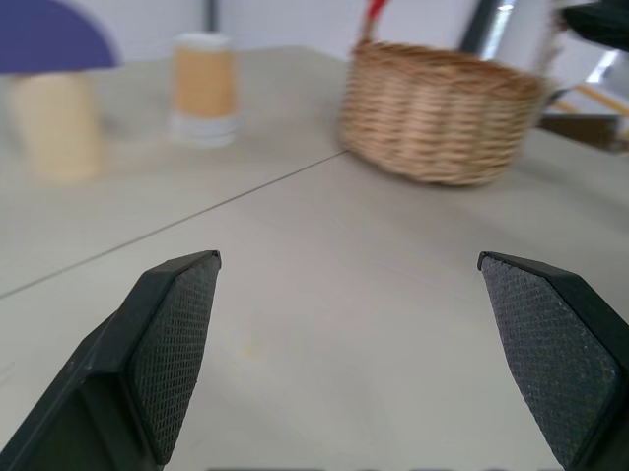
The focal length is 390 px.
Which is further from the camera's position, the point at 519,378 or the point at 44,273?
the point at 44,273

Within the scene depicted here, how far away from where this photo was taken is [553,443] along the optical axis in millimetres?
72

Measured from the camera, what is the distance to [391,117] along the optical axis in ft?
1.197

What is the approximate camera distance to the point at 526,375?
0.082 metres

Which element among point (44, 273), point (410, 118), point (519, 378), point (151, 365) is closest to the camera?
point (151, 365)

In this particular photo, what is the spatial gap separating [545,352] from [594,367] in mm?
13

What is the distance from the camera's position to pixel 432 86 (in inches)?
13.35

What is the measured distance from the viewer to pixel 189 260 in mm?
90

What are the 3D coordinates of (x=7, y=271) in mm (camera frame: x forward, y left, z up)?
(236, 189, -22)

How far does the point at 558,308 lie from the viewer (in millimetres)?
71

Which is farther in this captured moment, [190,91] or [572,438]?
[190,91]

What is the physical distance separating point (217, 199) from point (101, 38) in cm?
14.9

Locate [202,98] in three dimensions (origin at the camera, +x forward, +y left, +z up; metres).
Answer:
(0.386, 0.111, 0.137)

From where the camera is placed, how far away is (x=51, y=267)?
0.798 feet

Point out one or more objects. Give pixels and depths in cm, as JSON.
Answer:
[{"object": "basket", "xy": [443, 128], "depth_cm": 35.8}]

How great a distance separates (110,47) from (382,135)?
0.798ft

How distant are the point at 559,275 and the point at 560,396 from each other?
0.023 metres

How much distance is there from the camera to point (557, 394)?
7.1cm
